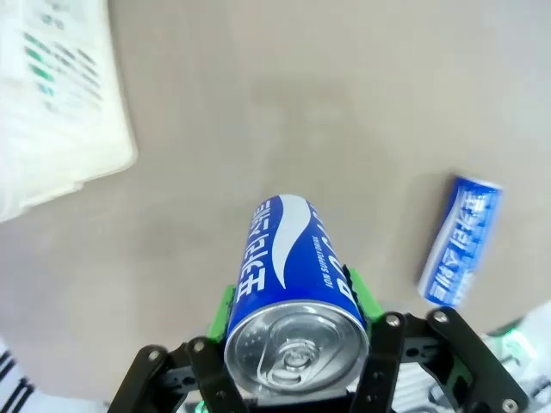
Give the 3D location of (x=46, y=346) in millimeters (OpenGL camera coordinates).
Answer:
(-351, -205, -353)

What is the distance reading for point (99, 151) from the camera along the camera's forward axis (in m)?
0.243

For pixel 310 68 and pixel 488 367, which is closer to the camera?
pixel 488 367

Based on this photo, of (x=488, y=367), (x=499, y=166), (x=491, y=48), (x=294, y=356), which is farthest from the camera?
(x=499, y=166)

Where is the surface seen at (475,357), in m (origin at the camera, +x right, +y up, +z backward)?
(0.064, -0.047, -0.078)

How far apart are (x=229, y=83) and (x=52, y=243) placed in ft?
0.901

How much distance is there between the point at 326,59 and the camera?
25.4 cm

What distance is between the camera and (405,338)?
0.094m

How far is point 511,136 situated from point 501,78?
2.60 inches

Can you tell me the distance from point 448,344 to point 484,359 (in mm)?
14

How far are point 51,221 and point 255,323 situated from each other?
1.059 ft

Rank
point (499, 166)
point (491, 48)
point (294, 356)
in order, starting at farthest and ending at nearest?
point (499, 166) > point (491, 48) > point (294, 356)

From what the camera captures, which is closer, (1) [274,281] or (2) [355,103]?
(1) [274,281]

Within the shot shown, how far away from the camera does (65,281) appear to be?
0.320m

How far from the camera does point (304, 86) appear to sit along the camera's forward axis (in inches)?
10.31

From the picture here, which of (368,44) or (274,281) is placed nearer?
(274,281)

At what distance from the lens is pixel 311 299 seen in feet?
0.329

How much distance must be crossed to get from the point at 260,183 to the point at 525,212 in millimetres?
327

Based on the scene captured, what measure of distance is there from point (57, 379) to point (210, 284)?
36.0 centimetres

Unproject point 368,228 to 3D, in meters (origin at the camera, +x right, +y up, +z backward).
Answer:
(0.092, -0.017, -0.304)

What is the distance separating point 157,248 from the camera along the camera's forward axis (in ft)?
1.008

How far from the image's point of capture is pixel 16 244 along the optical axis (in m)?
0.306

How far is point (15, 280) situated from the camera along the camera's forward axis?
32.1cm
